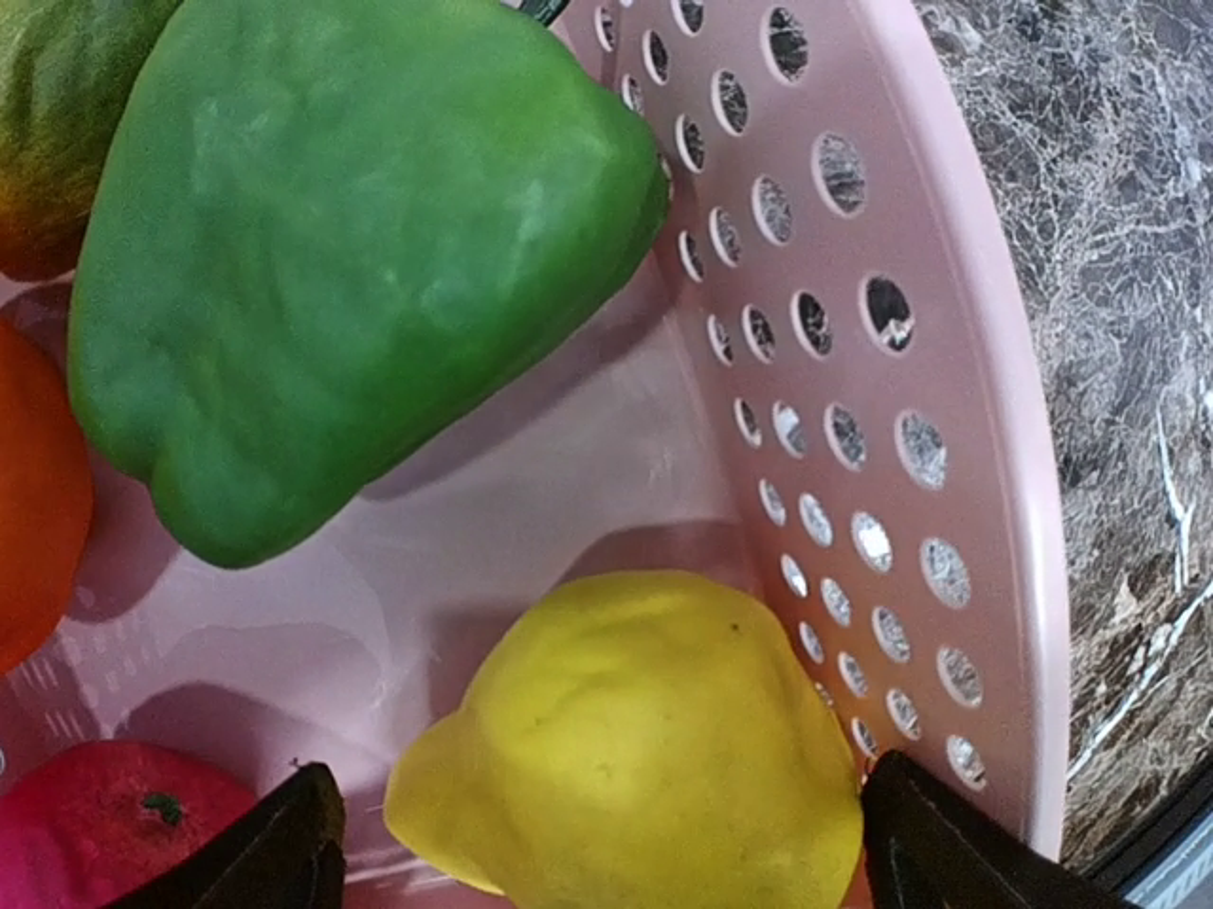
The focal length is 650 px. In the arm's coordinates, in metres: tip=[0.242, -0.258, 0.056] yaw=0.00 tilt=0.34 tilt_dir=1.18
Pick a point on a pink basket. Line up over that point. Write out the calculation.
Pink basket: at (798, 417)
Spot straight below the gripper: (605, 801)
Gap right in the picture ≈ 0.028 m
Gap up in the picture ≈ 0.059 m
Picture right, in the arm's axes = (cos(yaw), sin(yaw)) = (cos(0.00), sin(0.00)) = (1.000, 0.000)
Picture up, in the arm's axes = (-sin(yaw), cos(yaw)) = (0.000, 1.000)
Move = gap right · picture right + gap up · picture up = 0.028 · (1.000, 0.000) + 0.059 · (0.000, 1.000) = (0.028, 0.059) m
Goal = tip + move = (0.242, -0.258) + (0.028, 0.059) = (0.270, -0.199) m
Distance to move = √(0.028² + 0.059²) = 0.065 m
Lined up before the move (within 0.02 m)? 0.065 ≥ 0.02, so no
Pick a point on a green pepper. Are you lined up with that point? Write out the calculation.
Green pepper: at (368, 203)
Spot straight below the gripper: (605, 801)
Gap right in the picture ≈ -0.025 m
Gap up in the picture ≈ 0.082 m
Picture right, in the arm's axes = (cos(yaw), sin(yaw)) = (cos(0.00), sin(0.00)) = (1.000, 0.000)
Picture up, in the arm's axes = (-sin(yaw), cos(yaw)) = (0.000, 1.000)
Move = gap right · picture right + gap up · picture up = -0.025 · (1.000, 0.000) + 0.082 · (0.000, 1.000) = (-0.025, 0.082) m
Goal = tip + move = (0.242, -0.258) + (-0.025, 0.082) = (0.217, -0.176) m
Distance to move = √((-0.025)² + 0.082²) = 0.086 m
Lined up (within 0.02 m)? 0.086 ≥ 0.02, so no
